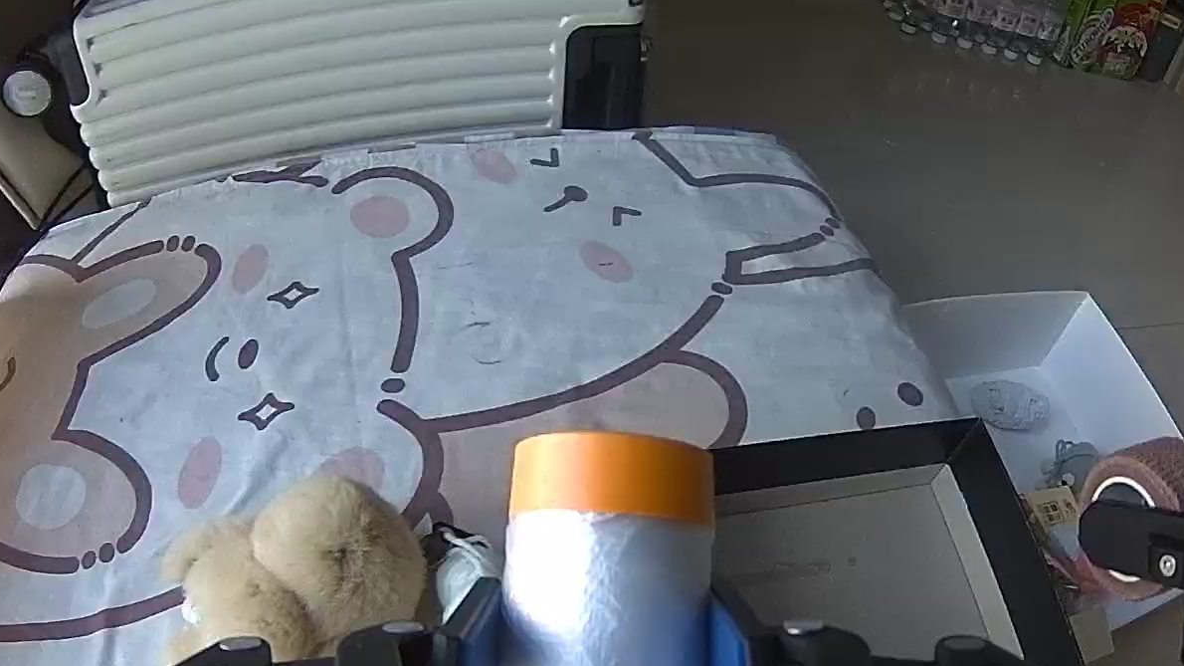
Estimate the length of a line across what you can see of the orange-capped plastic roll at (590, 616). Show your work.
Physical size ≈ 3.7 cm
Endpoints: (506, 614), (705, 621)
Size in the image = √((705 − 506)² + (621 − 614)²) = 199 px
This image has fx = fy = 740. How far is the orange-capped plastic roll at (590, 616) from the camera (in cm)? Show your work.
Distance = focal length × physical size ÷ size in the image = 740 × 3.7 ÷ 199 = 13.8 cm
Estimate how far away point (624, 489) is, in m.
0.13
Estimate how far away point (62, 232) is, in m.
0.52
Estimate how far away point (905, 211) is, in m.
0.87
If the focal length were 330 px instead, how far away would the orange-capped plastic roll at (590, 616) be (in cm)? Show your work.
Distance = focal length × physical size ÷ size in the image = 330 × 3.7 ÷ 199 = 6.1 cm
